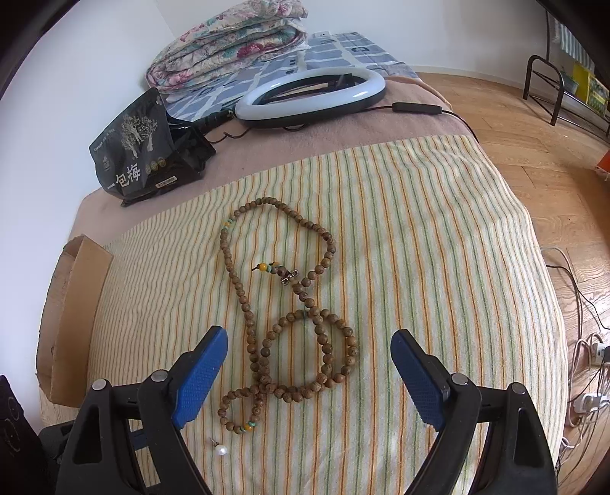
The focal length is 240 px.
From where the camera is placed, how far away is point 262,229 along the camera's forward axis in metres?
0.20

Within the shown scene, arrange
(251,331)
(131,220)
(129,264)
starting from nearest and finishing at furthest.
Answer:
(251,331)
(129,264)
(131,220)

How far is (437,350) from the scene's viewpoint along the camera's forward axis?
124 mm

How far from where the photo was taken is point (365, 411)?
0.12 metres

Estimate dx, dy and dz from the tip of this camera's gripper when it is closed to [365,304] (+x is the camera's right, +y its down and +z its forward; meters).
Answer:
(0.037, -0.010, 0.021)

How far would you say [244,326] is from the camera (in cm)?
16.6

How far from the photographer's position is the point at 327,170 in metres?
0.21

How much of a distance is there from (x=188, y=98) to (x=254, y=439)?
1078 mm

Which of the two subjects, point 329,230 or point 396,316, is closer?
point 396,316

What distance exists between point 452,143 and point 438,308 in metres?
0.18

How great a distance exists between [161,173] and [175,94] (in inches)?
35.52

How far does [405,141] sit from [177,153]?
10.79 inches

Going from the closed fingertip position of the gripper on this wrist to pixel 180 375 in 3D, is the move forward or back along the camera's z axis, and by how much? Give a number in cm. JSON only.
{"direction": "back", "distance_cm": 6.0}

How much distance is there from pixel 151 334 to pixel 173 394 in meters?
0.17

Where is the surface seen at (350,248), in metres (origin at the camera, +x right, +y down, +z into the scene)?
(0.032, -0.012, 0.170)

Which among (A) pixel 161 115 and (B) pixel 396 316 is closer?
(B) pixel 396 316

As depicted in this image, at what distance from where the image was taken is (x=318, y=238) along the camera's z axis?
18.3 cm

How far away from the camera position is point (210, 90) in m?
0.64

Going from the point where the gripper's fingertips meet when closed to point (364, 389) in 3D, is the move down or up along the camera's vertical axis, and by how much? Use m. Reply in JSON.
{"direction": "down", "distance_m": 0.041}

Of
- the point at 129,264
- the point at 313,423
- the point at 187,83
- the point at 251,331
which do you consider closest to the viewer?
the point at 313,423

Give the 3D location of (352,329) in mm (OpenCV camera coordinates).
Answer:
(29, 41, 144)

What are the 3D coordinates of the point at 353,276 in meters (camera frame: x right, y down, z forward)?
(0.032, 0.008, 0.160)

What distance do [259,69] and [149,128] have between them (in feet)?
2.11

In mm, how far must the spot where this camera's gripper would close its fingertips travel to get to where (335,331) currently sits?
25

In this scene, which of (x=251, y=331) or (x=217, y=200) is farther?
(x=217, y=200)

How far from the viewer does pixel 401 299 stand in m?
0.14

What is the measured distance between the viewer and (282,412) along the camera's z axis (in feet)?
0.43
